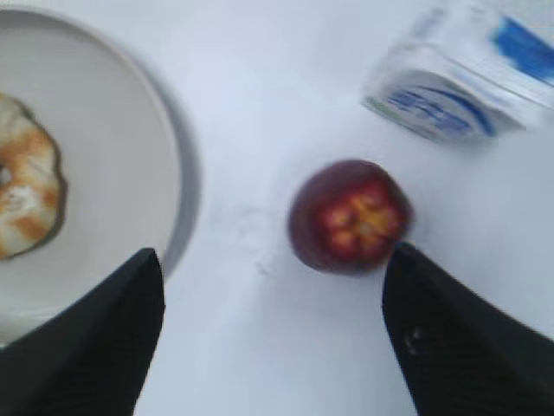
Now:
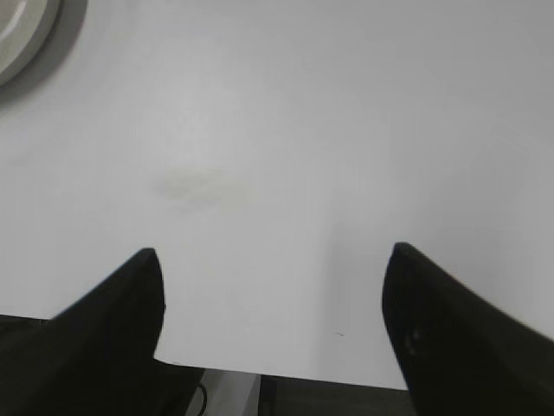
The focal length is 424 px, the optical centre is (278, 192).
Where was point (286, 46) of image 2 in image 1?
[377, 401]
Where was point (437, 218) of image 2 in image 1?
out of view
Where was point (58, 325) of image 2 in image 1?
on the gripper
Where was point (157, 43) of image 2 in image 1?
[241, 339]
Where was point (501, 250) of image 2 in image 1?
out of view
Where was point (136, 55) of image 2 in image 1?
[212, 341]
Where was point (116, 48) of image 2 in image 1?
[193, 325]
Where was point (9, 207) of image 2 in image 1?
out of view
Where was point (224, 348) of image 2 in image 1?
out of view
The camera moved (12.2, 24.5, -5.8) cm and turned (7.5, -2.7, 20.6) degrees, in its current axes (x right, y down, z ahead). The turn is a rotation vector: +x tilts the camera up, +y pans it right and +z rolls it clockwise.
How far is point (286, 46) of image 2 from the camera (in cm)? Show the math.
Same point in image 1: (377, 401)
Lens distortion: small
Without the rotation = (377, 401) rotated by (-7.5, 2.7, -20.6) degrees = (490, 420)
Disparity in y = 420 − 46 = 374 px
Pixels from centre = 420 − 192 = 228 px
Depth = (focal length × move down − pixels from centre × move ahead) / disparity = (424 × 24.5 − 228 × (-5.8)) / 374 = (10388 − (-1322.4)) / 374 = 11710.4 / 374 = 31.3 cm
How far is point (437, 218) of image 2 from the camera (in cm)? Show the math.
Same point in image 1: out of view, so can't triangulate
Depth by eye ≈ 30.2 cm
